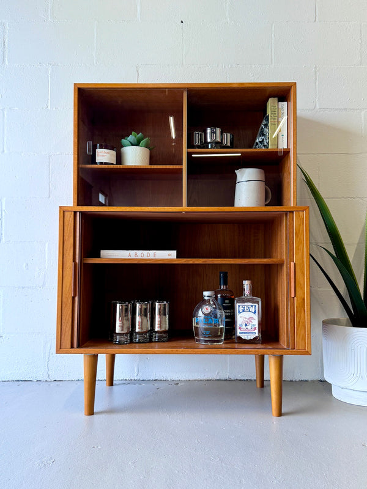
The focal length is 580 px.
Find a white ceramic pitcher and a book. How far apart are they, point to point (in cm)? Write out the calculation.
White ceramic pitcher: at (251, 188), depth ≈ 225.1 cm
Book: at (138, 253), depth ≈ 221.8 cm
Gap across the image ≈ 50.7 cm
Depth gap = 225.1 - 221.8 = 3.3 cm
Total distance = √(gap across the image² + depth gap²) = √(50.7² + 3.3²) = 50.8 cm
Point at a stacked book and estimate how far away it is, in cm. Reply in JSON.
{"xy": [273, 126], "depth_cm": 227.0}
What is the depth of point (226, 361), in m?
2.565
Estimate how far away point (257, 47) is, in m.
2.568
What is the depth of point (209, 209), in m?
2.177
